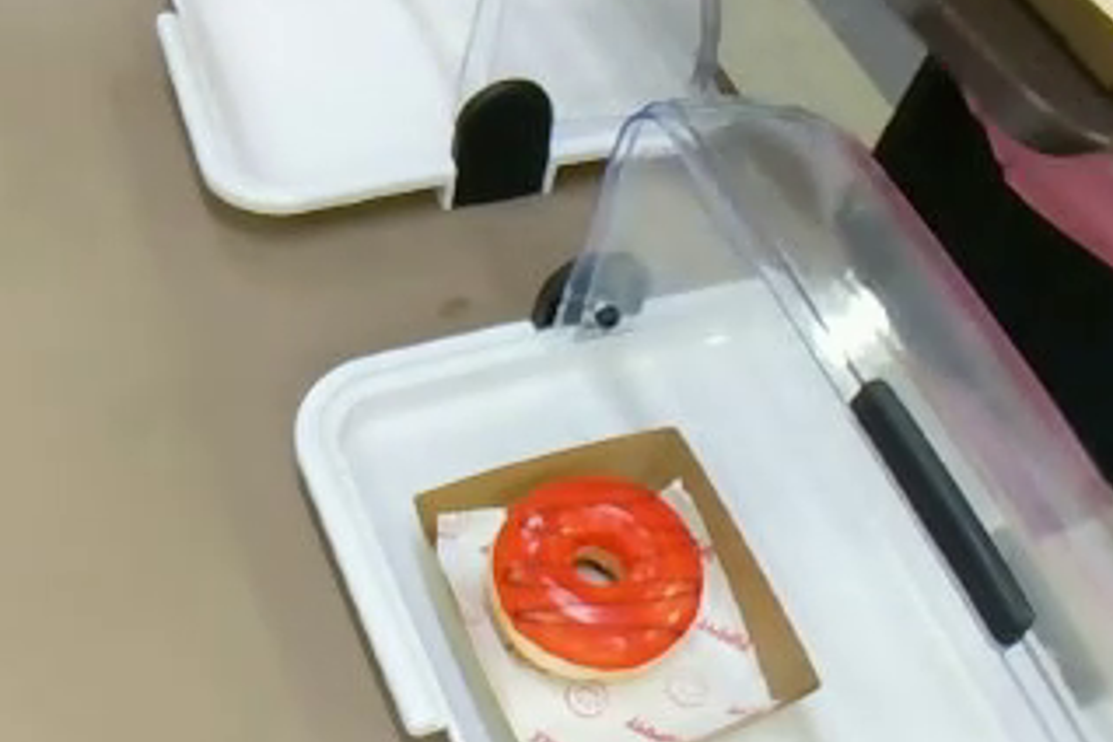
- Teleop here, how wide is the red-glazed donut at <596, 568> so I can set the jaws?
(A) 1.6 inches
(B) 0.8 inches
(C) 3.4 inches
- (C) 3.4 inches
